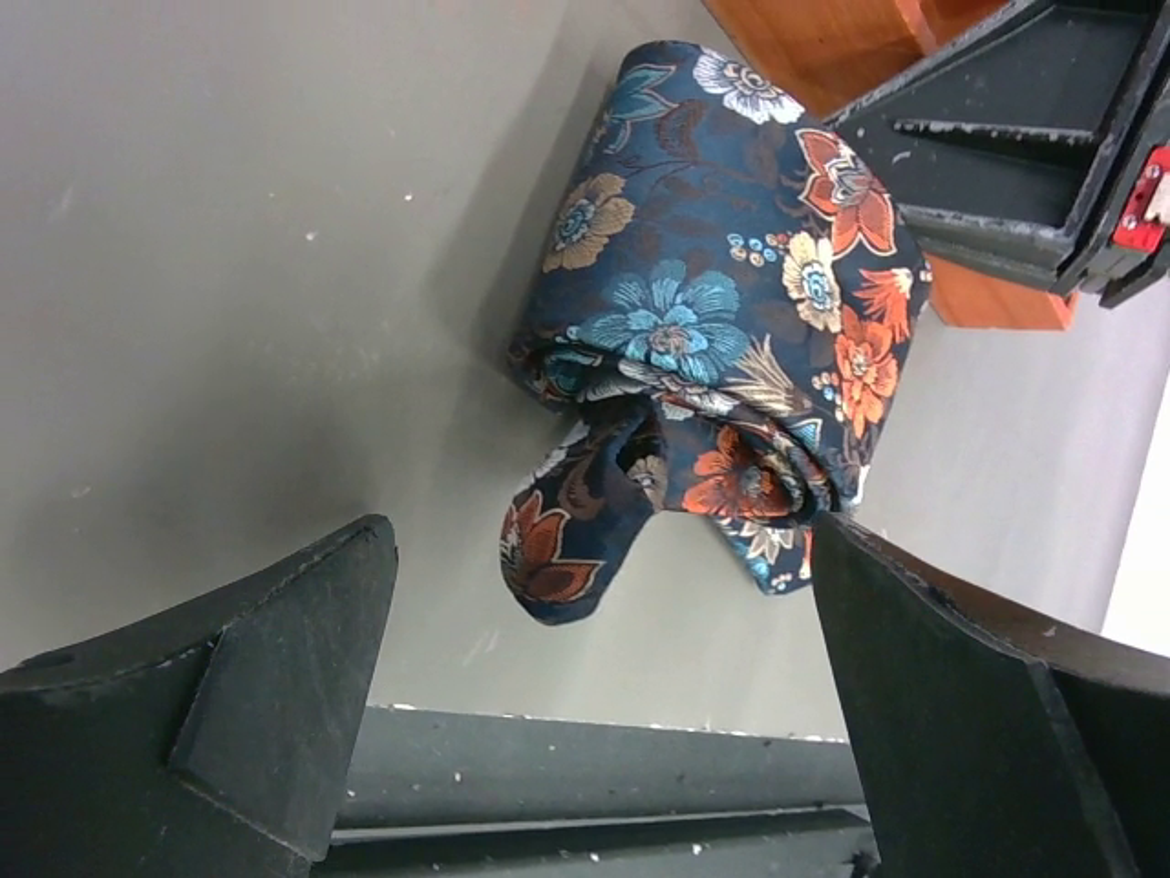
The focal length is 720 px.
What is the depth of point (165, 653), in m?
0.078
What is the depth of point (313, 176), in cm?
13.9
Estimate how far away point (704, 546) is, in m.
0.233
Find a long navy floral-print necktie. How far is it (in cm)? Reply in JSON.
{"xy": [733, 284], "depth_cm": 14.2}
